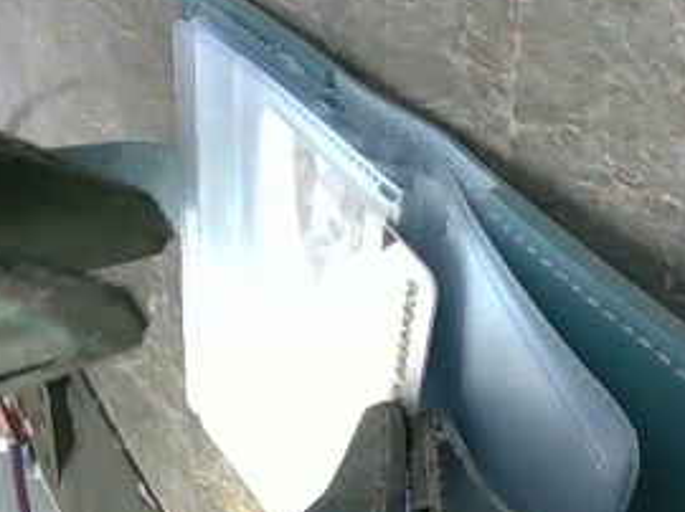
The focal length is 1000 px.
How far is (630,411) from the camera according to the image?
11.1 cm

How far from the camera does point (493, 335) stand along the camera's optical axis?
0.126 m

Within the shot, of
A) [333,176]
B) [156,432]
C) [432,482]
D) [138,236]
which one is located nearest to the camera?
[432,482]

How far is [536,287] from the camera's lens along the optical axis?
0.123 meters

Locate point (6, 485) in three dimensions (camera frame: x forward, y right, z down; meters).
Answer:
(0.619, -0.205, 0.142)

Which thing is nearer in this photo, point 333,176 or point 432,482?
point 432,482

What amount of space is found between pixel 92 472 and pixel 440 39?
307mm

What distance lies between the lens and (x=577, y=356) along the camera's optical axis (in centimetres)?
11.7

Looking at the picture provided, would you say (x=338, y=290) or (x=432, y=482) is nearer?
(x=432, y=482)

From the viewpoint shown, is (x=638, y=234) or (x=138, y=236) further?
(x=138, y=236)

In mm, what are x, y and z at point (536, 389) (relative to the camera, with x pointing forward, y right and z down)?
(119, 24, 16)

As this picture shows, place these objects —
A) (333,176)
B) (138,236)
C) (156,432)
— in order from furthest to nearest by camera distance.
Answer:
(156,432)
(138,236)
(333,176)

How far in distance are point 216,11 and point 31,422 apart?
309mm

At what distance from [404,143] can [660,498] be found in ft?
0.210

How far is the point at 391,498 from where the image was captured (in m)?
0.104

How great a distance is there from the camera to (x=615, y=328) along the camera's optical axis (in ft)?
0.368

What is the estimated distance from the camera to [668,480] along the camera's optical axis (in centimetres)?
10.7

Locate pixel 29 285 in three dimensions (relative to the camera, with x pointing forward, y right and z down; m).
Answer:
(0.174, -0.053, 0.005)

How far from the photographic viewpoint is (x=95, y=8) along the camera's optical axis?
26.7cm

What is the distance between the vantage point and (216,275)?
203 millimetres

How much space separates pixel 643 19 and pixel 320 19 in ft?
0.234

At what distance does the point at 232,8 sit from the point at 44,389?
25.9 cm
